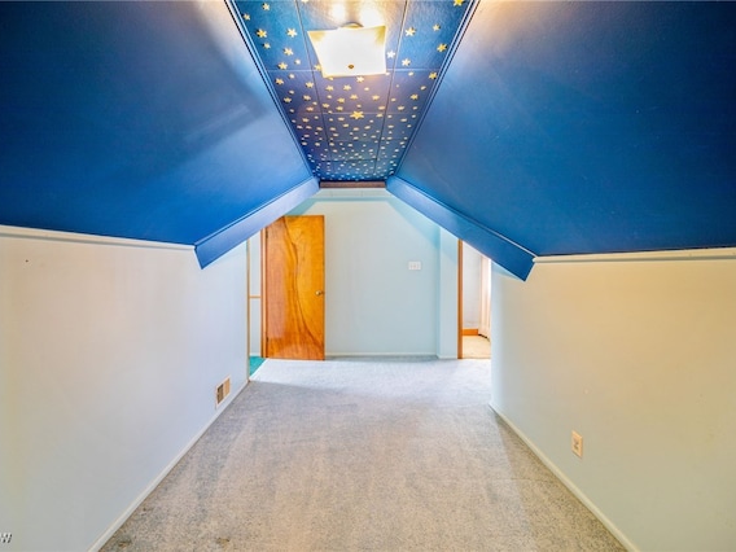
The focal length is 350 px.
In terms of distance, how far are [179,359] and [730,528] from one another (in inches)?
103

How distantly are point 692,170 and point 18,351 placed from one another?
6.84ft

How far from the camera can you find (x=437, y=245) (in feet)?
15.5

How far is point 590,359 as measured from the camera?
70.8 inches

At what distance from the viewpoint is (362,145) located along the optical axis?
7.14ft

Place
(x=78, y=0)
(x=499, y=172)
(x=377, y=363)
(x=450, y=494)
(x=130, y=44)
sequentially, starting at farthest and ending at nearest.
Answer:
(x=377, y=363) → (x=450, y=494) → (x=499, y=172) → (x=130, y=44) → (x=78, y=0)

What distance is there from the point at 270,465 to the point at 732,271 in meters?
2.34

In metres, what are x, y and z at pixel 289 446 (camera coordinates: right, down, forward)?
(-0.54, 1.17, 2.37)

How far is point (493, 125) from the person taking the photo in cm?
129

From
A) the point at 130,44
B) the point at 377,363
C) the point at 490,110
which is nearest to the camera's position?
the point at 130,44

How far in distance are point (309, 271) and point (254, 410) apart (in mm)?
2014

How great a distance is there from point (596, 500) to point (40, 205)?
2.63 m

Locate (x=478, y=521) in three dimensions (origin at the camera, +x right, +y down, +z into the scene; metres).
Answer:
(0.53, 1.19, 1.71)

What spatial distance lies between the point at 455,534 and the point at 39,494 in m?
1.69

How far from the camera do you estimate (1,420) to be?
3.53 feet

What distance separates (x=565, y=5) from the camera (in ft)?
2.58

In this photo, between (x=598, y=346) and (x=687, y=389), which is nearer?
(x=687, y=389)

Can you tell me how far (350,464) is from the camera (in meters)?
2.18

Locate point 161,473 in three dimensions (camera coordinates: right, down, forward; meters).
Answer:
(-1.19, 1.13, 1.95)

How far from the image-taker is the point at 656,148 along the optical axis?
36.4 inches

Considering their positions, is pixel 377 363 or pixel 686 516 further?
pixel 377 363

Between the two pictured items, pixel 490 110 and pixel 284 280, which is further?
pixel 284 280

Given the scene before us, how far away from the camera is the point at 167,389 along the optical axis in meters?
2.07
